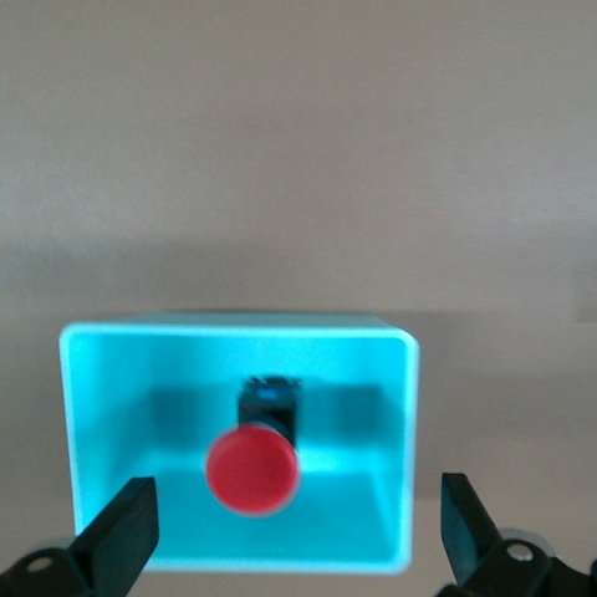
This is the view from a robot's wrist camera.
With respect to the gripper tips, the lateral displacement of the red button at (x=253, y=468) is 2.1 cm left.
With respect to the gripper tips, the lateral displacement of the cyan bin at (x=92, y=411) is 9.5 cm left.
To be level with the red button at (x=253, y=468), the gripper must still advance 2.6 cm.
